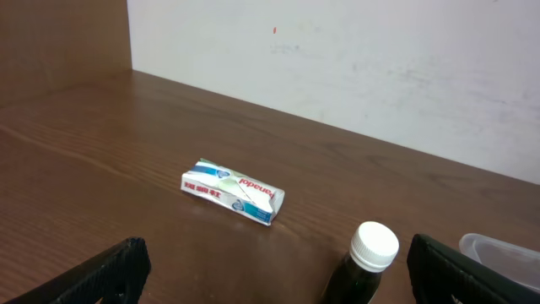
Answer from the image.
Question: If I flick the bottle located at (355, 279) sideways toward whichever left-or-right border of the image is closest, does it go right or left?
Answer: Right.

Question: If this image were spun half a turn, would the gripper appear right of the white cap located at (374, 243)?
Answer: Yes.

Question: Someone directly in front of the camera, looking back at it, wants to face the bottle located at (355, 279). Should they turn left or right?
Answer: Left.

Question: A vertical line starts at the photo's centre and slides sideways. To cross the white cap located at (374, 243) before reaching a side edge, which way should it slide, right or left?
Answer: Right.

